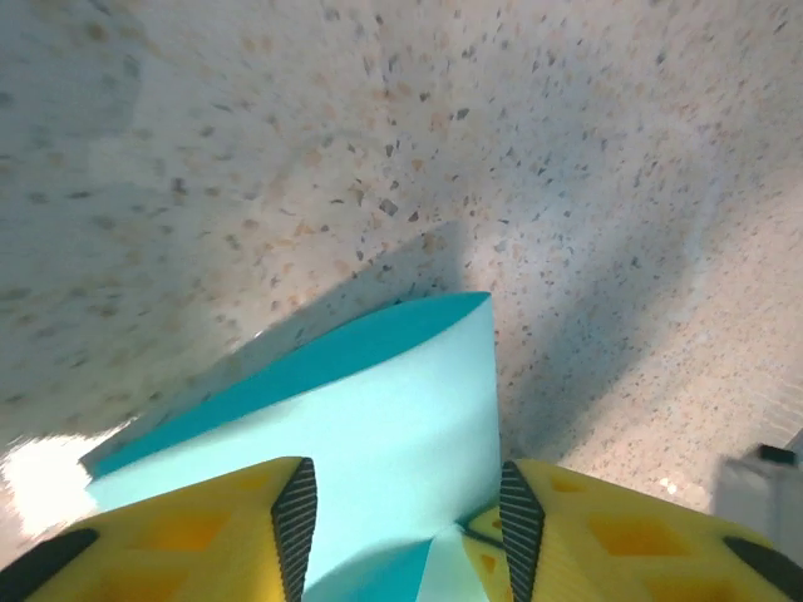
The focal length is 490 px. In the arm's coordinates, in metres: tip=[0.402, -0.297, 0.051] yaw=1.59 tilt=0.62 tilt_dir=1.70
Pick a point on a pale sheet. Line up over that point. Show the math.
Pale sheet: pixel (377, 401)
Where the gripper would land: (343, 412)
Error right in the image ≈ 0.009 m
Error up in the image ≈ 0.000 m
Image right, in the arm's axes = (cos(yaw), sin(yaw)) = (cos(1.59), sin(1.59)) = (-0.019, 1.000)
Image up, in the arm's axes = (-sin(yaw), cos(yaw)) = (-1.000, -0.019)
Move = error right × image right + error up × image up = 0.009 × (-0.019, 1.000) + 0.000 × (-1.000, -0.019) = (0.000, 0.009) m
Goal = tip + move = (0.402, -0.297) + (0.000, 0.009) = (0.402, -0.288) m
Distance to move = √(0.000² + 0.009²) = 0.009 m
Lined up before moving (within 0.02 m)? 0.009 < 0.02, so yes
